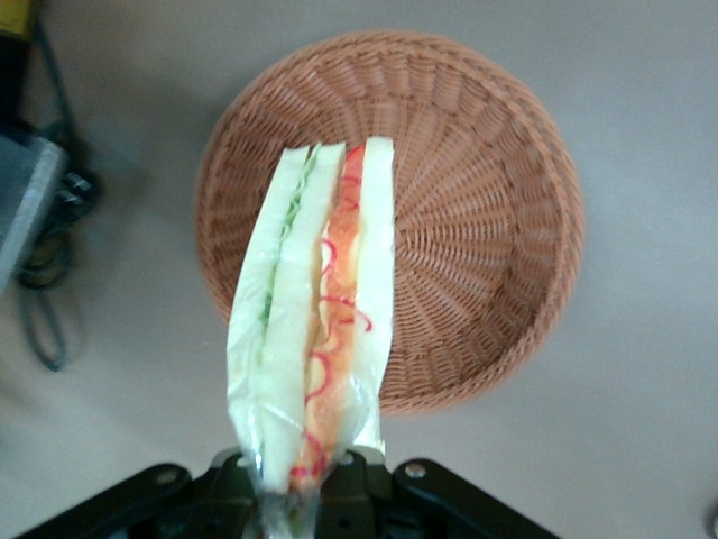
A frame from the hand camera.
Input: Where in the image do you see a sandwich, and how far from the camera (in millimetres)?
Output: [313, 338], 139 mm
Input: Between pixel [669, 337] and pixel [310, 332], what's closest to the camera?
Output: pixel [310, 332]
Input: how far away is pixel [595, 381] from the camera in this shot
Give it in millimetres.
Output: 393 mm
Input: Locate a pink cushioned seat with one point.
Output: no pink cushioned seat visible
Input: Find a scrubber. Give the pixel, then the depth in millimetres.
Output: can't see any scrubber
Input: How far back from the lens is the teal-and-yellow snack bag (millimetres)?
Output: teal-and-yellow snack bag not visible
